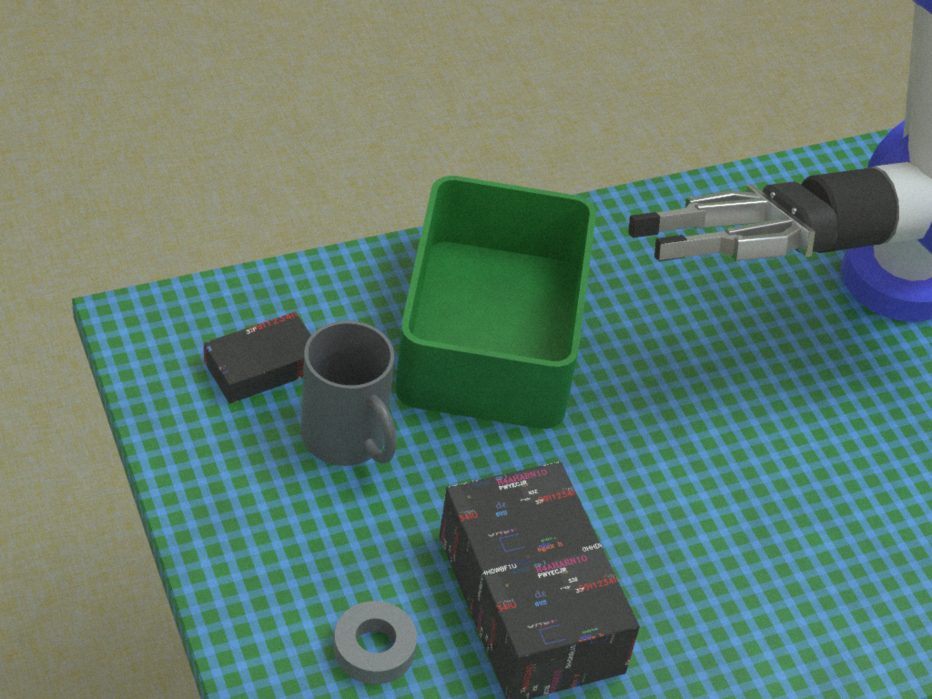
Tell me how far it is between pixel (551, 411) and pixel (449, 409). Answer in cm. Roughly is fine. 9
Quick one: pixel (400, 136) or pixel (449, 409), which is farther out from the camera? pixel (400, 136)
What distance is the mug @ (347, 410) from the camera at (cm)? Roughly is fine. 153
